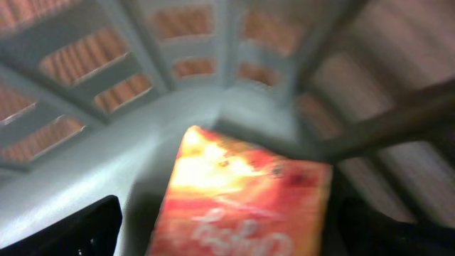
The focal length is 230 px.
Aiming the end effector at the orange packet requires, in the camera image, a move up.
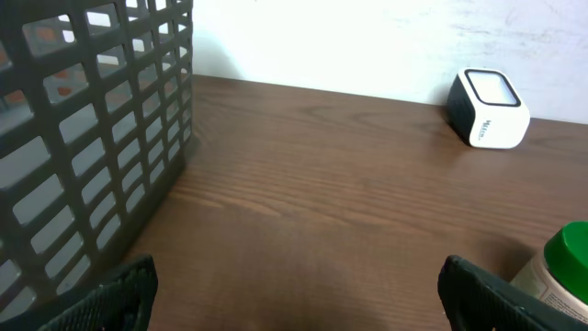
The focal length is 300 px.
Aiming the end effector at the bottle requires, in the camera image, a move down.
